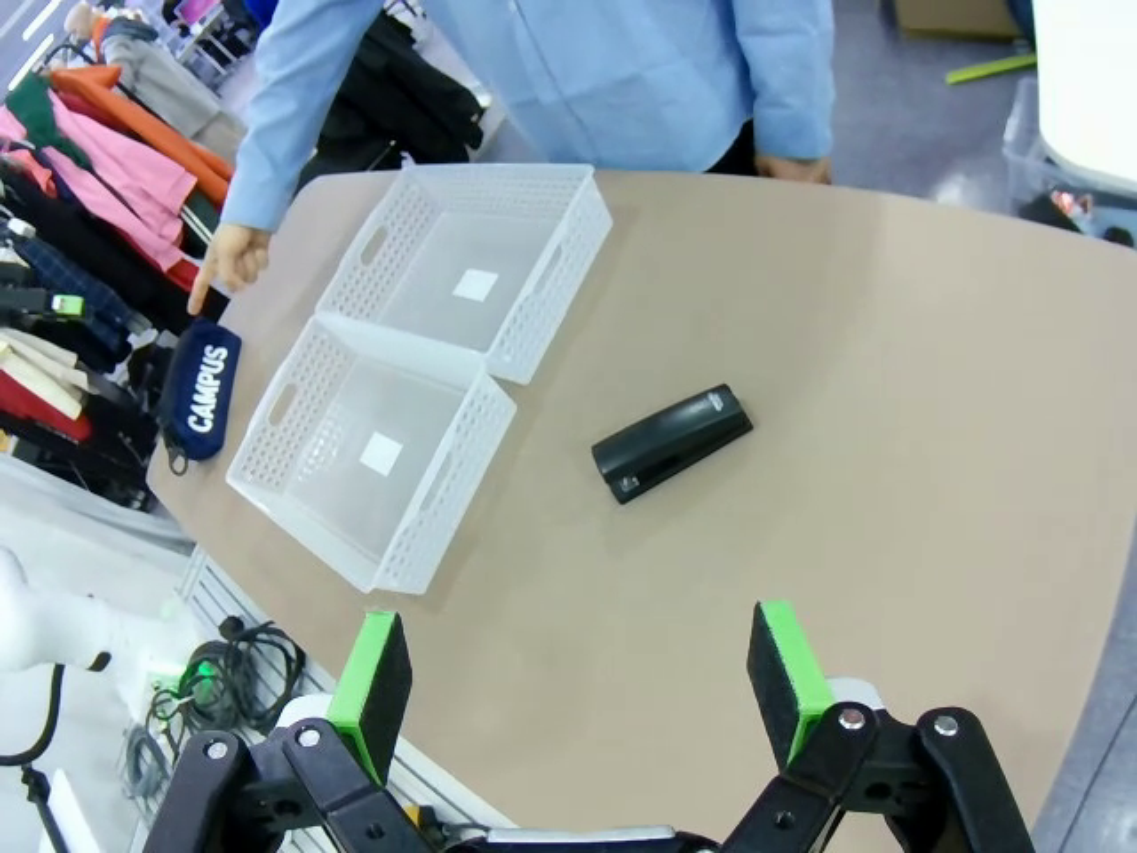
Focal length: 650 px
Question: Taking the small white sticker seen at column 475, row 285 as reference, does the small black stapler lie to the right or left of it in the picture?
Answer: right

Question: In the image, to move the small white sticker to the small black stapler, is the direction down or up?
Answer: down

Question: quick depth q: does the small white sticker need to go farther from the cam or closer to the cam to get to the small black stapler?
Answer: closer

